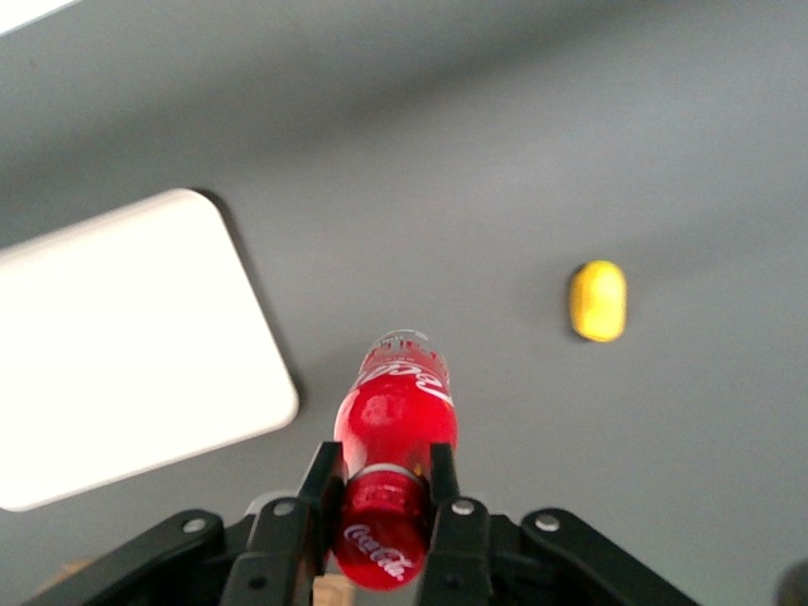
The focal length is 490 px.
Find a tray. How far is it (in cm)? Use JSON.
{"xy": [140, 349], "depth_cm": 50.6}
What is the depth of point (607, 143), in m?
0.474
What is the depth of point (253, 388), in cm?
51.8
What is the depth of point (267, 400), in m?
0.522
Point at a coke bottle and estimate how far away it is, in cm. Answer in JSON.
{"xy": [393, 422], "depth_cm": 17.0}
